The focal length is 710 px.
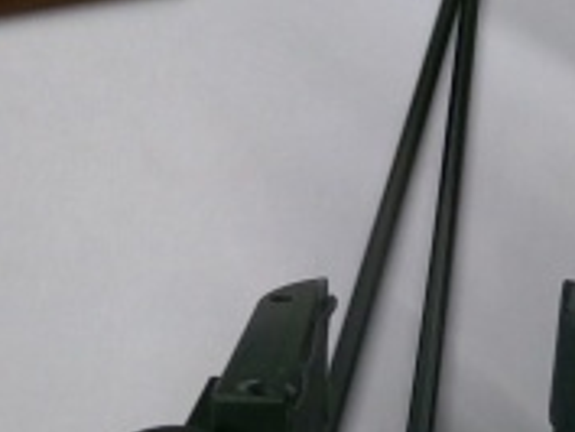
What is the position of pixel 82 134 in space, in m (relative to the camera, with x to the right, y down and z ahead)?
(-0.050, -0.020, 0.185)

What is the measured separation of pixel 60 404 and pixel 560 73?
135 mm

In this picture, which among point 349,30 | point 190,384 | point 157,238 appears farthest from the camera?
point 349,30

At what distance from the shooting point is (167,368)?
0.483 feet

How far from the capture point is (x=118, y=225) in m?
0.169

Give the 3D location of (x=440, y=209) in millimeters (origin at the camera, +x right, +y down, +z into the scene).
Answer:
(33, -1, 152)

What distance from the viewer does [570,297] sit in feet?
0.300

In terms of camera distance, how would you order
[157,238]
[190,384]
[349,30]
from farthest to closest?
[349,30] > [157,238] > [190,384]

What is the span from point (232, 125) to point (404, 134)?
42 mm

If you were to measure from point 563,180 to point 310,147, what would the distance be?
0.192ft

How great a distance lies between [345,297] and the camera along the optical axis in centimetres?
14.8

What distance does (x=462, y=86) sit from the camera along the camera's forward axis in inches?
6.62

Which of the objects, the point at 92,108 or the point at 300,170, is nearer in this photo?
the point at 300,170

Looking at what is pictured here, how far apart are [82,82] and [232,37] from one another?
0.041m

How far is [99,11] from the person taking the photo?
20.8cm

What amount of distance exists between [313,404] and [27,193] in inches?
4.80

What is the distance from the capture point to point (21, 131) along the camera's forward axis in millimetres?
190

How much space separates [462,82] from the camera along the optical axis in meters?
0.169

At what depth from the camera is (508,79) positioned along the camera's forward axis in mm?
168

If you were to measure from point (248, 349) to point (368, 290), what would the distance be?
0.224 ft

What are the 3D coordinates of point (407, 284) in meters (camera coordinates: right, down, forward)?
(0.025, 0.014, 0.146)

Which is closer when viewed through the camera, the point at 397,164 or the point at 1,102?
the point at 397,164
